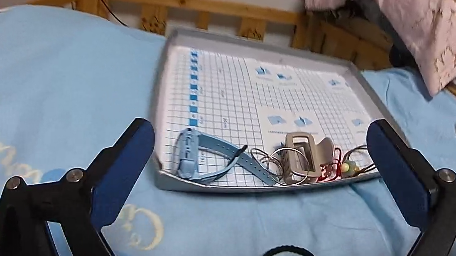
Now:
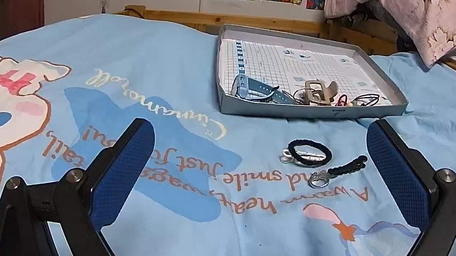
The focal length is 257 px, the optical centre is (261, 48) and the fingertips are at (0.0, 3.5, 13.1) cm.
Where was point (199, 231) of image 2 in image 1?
out of view
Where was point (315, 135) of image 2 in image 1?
[296, 228]
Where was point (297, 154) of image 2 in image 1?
out of view
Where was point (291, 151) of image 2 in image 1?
out of view
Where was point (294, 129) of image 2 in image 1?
[266, 218]
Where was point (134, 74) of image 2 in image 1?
[24, 131]
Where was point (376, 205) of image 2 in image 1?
out of view
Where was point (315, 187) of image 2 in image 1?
out of view
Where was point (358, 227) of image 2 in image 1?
out of view
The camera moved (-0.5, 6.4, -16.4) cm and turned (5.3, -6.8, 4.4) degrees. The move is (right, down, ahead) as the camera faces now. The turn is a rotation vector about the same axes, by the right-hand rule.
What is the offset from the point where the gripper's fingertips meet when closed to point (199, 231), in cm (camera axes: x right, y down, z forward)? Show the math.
Match in image 1: out of view, so can't triangulate
Estimated depth ≈ 14.9 cm
Right of the camera ≈ -4.5 cm
Down from the camera ≈ 13.4 cm
From the fingertips = (right, down, depth) - fingertips = (-4.5, 13.4, 14.9) - (0.0, 3.5, 13.1) = (-4.5, 9.9, 1.8) cm
Between the fingers? no
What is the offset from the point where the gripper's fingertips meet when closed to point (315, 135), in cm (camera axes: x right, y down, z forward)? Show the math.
Match in image 1: (296, 228)
Lens distortion: too large to triangulate
Estimated depth ≈ 34.3 cm
Right of the camera ≈ 7.6 cm
Down from the camera ≈ 12.3 cm
From the fingertips = (right, down, depth) - fingertips = (7.6, 12.3, 34.3) - (0.0, 3.5, 13.1) = (7.6, 8.8, 21.2) cm
Between the fingers? no
